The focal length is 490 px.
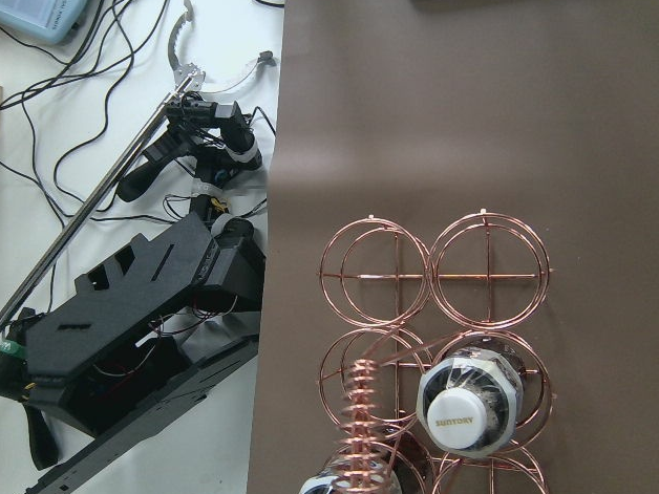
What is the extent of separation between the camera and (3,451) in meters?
0.754

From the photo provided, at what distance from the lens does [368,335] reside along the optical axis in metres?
0.497

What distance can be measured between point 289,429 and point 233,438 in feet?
0.516

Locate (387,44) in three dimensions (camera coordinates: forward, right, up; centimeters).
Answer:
(52.2, 6.2, 21.6)

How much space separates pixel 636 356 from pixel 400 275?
219 millimetres

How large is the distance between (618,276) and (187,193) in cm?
53.7

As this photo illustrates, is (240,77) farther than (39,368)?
Yes

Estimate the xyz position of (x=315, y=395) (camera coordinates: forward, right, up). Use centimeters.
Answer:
(50.7, -1.5, -15.5)

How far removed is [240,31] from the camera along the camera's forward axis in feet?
2.279

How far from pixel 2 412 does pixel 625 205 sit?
89.6cm

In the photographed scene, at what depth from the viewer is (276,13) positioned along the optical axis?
0.680 meters

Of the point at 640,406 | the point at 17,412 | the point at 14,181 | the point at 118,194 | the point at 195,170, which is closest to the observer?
the point at 640,406

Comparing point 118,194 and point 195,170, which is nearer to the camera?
point 195,170

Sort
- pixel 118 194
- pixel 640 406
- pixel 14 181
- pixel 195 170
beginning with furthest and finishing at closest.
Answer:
pixel 14 181 → pixel 118 194 → pixel 195 170 → pixel 640 406

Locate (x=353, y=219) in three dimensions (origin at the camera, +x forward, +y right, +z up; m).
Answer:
(0.515, 0.025, 0.029)

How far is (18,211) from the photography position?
792 millimetres

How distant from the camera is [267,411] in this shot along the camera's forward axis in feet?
1.710

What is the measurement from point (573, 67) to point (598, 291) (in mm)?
212

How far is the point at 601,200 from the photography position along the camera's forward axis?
0.444 meters

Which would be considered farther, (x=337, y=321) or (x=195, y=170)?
(x=195, y=170)

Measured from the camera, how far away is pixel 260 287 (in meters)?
0.567

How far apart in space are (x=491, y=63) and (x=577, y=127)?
0.105 m

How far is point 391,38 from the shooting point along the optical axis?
1.712 feet
